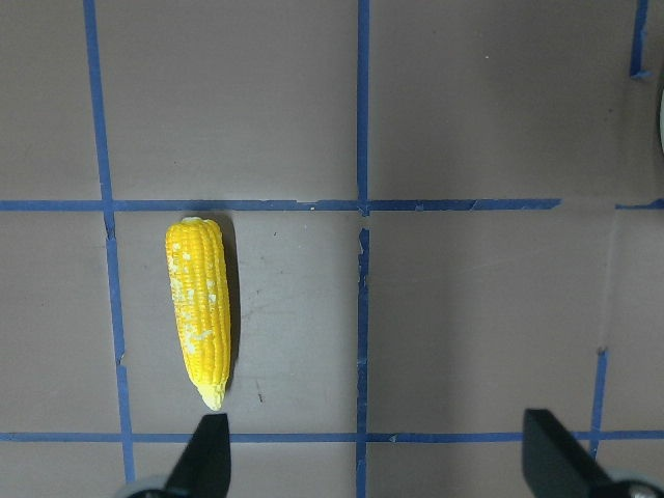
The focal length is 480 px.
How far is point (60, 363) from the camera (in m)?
0.49
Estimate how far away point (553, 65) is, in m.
0.43
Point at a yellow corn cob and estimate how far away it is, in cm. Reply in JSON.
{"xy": [194, 249], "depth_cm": 43.0}
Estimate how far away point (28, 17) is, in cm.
42.4
